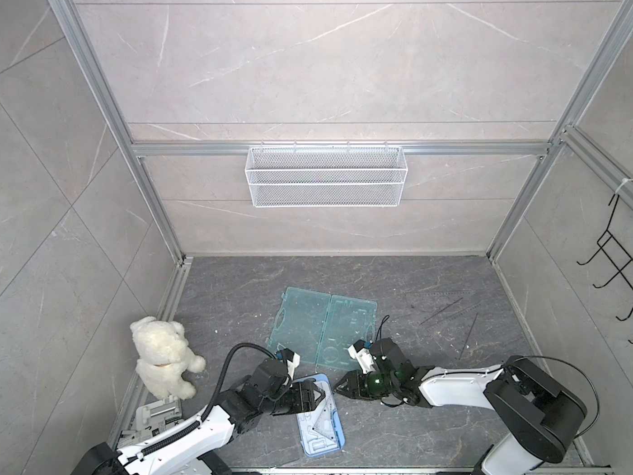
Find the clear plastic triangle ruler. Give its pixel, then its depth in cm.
(451, 326), 104.1 cm
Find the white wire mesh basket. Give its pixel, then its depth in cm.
(349, 181), 90.1 cm
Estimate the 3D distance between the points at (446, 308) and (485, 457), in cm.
51.7
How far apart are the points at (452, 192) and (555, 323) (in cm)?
50.1
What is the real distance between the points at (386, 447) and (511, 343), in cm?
51.1
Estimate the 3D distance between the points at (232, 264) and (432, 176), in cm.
74.6
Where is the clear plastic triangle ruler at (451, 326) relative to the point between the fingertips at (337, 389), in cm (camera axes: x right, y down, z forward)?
36.9, -14.4, 16.8
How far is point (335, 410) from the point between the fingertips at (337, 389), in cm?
5.1
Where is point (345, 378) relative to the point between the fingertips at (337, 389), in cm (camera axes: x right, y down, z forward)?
1.9, -4.3, -4.4
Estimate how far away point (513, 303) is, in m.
1.16
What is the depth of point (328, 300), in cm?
108.7
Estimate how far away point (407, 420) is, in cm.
85.7
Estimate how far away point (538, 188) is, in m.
1.02
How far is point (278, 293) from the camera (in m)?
1.12
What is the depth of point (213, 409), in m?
0.58
